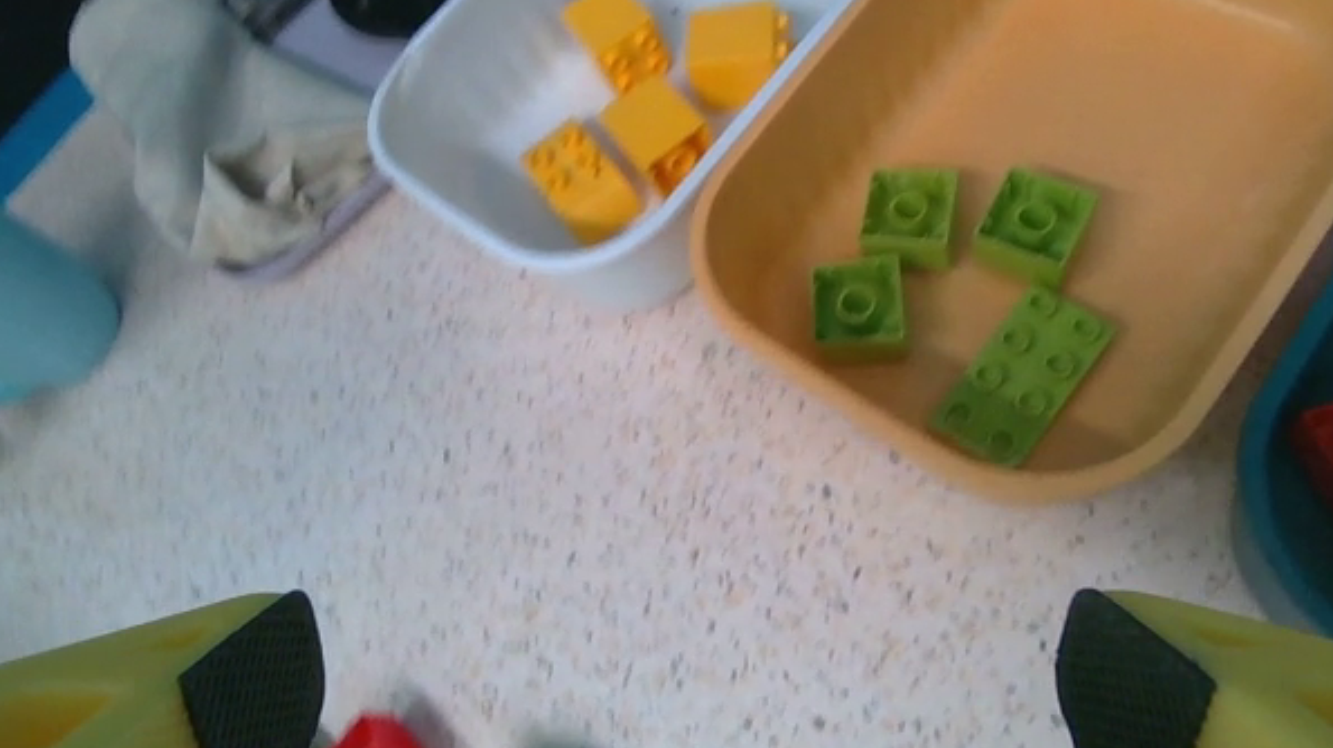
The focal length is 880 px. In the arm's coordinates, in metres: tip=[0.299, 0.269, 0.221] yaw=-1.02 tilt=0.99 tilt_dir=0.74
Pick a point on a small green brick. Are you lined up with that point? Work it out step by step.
Small green brick: at (859, 307)
Going straight down, the gripper lands at: (878, 741)
Error right in the picture ≈ 0.012 m, after correcting for the viewing angle (in raw pixels, the point is left of the landing spot)
Error up in the picture ≈ 0.138 m
Picture right, in the arm's axes = (cos(yaw), sin(yaw)) = (cos(-1.02), sin(-1.02)) = (0.523, -0.852)
Picture up, in the arm's axes = (-sin(yaw), cos(yaw)) = (0.852, 0.523)
Move = error right × picture right + error up × picture up = 0.012 × (0.523, -0.852) + 0.138 × (0.852, 0.523) = (0.124, 0.062) m
Target = tip + move = (0.299, 0.269) + (0.124, 0.062) = (0.423, 0.331) m
Length of the move = √(0.124² + 0.062²) = 0.139 m
Lined up (within 0.02 m)? 0.139 ≥ 0.02, so no
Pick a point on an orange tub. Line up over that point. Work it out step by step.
Orange tub: at (1136, 10)
Going straight down, the gripper lands at: (878, 741)
Error right in the picture ≈ 0.136 m
Error up in the picture ≈ 0.262 m
Picture right, in the arm's axes = (cos(yaw), sin(yaw)) = (cos(-1.02), sin(-1.02)) = (0.523, -0.852)
Picture up, in the arm's axes = (-sin(yaw), cos(yaw)) = (0.852, 0.523)
Move = error right × picture right + error up × picture up = 0.136 × (0.523, -0.852) + 0.262 × (0.852, 0.523) = (0.294, 0.021) m
Target = tip + move = (0.299, 0.269) + (0.294, 0.021) = (0.593, 0.290) m
Length of the move = √(0.294² + 0.021²) = 0.295 m
Lined up already (within 0.02 m)? 0.295 ≥ 0.02, so no
